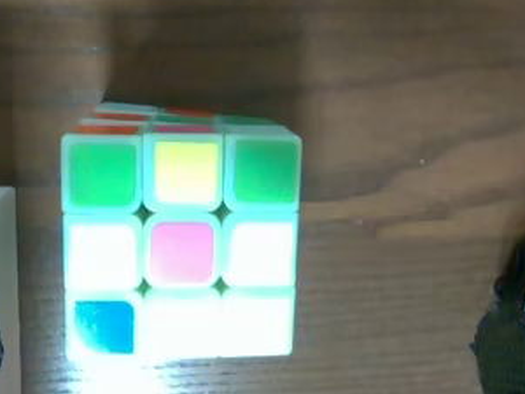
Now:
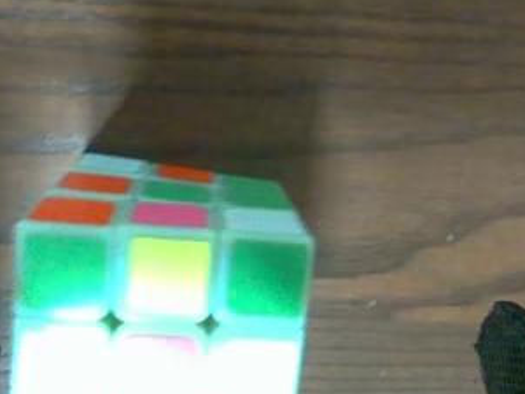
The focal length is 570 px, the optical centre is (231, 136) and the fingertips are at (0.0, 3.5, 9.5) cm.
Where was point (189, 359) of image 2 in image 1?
[207, 241]
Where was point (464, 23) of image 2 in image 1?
out of view
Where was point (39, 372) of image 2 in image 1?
[87, 259]
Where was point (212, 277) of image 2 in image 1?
[222, 172]
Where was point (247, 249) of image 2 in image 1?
[249, 147]
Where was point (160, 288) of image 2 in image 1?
[181, 183]
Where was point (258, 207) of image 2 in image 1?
[254, 124]
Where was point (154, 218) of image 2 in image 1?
[172, 130]
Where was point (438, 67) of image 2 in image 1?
[400, 14]
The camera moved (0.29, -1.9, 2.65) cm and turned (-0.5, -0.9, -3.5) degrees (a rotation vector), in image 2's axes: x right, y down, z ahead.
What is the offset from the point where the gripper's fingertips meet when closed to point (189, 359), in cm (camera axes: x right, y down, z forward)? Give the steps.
In image 1: (207, 241)
Lens distortion: small
With the camera's turn undone = (207, 241) rotated by (0.5, 0.9, 3.5) degrees = (210, 234)
Parallax in y = 234 − 359 = -125 px
Pixels from centre = 234 − 136 = 98 px
Depth = (focal length × move down − pixels from centre × move ahead) ÷ parallax = (570 × (-1.9) − 98 × 2.65) ÷ (-125) = (-1083 − 259.7) ÷ (-125) = -1342.7 ÷ (-125) = 10.7 cm
Right of the camera = (x − centre x) × depth ÷ focal length = (189 − 231) × 10.7 ÷ 570 = -0.8 cm
Down from the camera = (y − centre y) × depth ÷ focal length = (359 − 136) × 10.7 ÷ 570 = 4.2 cm
Offset = (right, down, depth) − fingertips = (-0.8, 4.2, 10.7) − (0.0, 3.5, 9.5) = (-0.8, 0.7, 1.2) cm
Between the fingers? maybe
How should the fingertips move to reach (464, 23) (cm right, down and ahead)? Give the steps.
In image 1: out of view, so can't triangulate
Estimated depth ≈ 16.0 cm
Right of the camera = (x − centre x) × depth ÷ focal length = (464 − 231) × 16.0 ÷ 570 = 6.5 cm
Down from the camera = (y − centre y) × depth ÷ focal length = (23 − 136) × 16.0 ÷ 570 = -3.2 cm
Offset = (right, down, depth) − fingertips = (6.5, -3.2, 16.0) − (0.0, 3.5, 9.5) = (6.5, -6.7, 6.5) cm
Between the fingers? no
